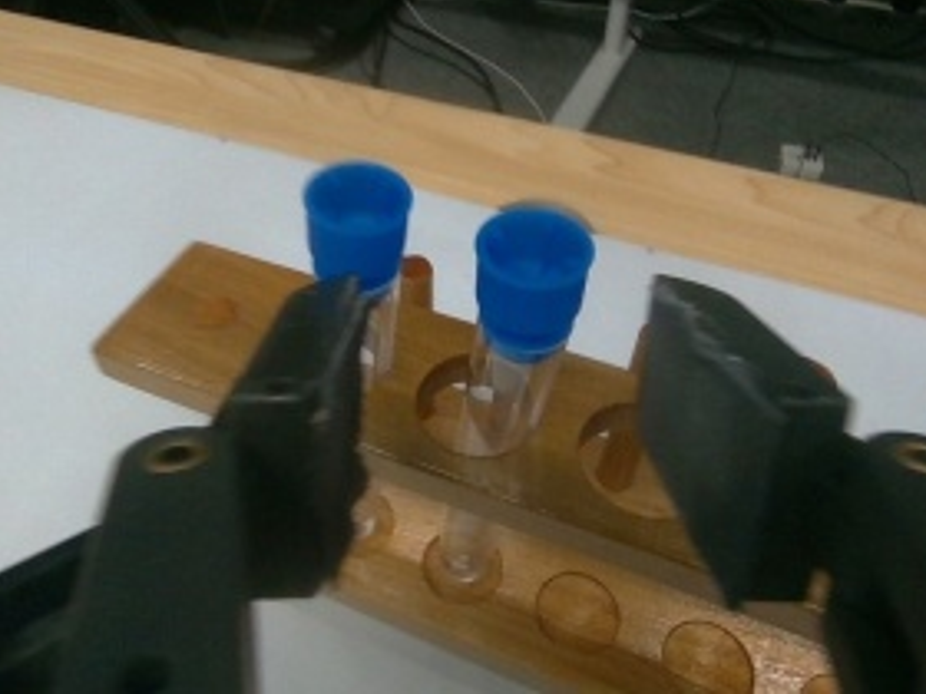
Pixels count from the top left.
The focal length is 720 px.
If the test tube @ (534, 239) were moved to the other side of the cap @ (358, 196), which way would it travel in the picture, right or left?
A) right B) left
B) left
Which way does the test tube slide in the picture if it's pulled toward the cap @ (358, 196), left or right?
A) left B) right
A) left
